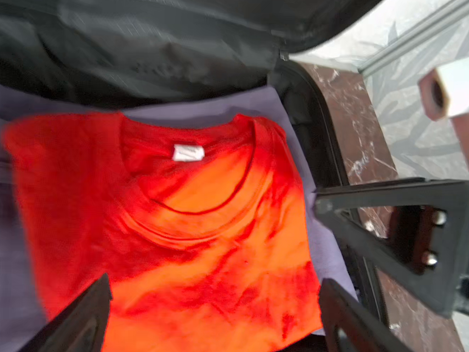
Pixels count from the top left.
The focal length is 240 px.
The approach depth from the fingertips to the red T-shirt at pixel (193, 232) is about 0.099 meters.
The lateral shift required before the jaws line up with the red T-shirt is 0.017 meters to the left.
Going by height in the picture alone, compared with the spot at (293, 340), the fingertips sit higher.
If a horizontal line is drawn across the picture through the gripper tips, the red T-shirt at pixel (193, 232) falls above it.
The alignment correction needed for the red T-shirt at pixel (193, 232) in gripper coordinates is 0.017 meters to the left and 0.062 meters down.
